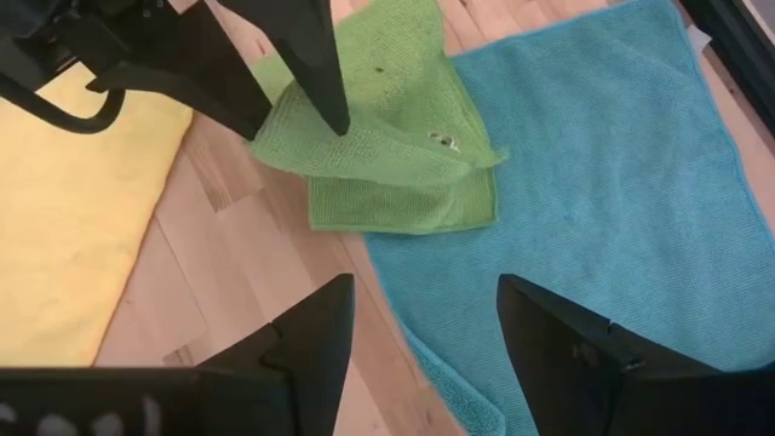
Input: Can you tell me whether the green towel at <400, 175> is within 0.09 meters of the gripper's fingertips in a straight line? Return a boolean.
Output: False
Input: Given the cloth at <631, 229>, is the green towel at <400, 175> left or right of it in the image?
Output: Left
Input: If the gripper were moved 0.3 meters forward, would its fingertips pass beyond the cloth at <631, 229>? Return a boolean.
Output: True
